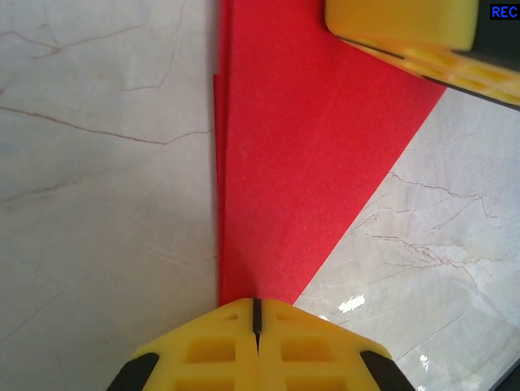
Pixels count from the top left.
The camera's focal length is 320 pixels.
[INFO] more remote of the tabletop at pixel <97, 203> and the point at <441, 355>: The point at <441, 355>
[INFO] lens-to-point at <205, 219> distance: 81mm
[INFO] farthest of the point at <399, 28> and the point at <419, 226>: The point at <419, 226>
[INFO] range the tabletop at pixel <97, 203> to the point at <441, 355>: 197mm
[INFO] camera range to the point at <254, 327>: 72mm
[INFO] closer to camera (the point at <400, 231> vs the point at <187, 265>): The point at <187, 265>
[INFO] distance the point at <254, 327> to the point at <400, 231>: 83mm
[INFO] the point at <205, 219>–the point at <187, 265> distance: 13mm
